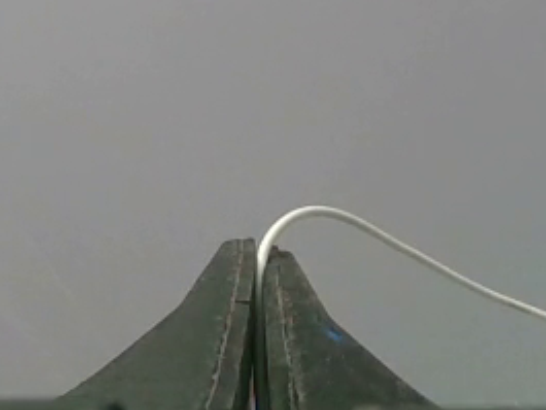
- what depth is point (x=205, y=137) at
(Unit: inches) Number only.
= 18.8
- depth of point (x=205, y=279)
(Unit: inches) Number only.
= 4.7
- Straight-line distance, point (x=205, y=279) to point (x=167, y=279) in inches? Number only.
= 15.4
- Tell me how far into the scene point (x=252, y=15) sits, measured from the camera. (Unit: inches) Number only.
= 18.0
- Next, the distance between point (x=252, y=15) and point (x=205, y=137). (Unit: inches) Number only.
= 3.0
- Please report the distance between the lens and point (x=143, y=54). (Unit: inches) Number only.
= 18.1
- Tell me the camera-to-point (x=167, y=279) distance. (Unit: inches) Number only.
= 19.9
